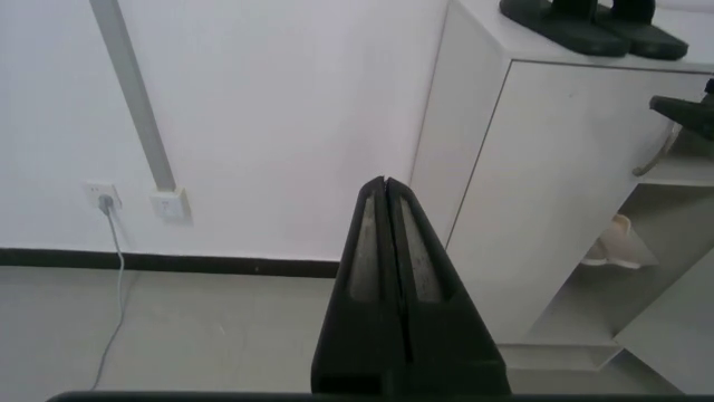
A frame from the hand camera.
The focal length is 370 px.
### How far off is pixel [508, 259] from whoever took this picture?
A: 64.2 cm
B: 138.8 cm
A

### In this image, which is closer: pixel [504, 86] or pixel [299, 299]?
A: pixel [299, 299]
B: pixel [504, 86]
B

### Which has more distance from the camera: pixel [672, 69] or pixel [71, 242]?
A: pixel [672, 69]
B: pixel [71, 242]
B

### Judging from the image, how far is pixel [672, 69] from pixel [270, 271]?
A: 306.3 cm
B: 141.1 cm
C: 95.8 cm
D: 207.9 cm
C

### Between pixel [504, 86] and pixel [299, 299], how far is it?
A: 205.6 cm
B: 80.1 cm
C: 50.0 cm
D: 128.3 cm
B

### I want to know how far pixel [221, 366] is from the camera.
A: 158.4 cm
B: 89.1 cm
B

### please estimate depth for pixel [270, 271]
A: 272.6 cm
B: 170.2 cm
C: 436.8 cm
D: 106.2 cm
D

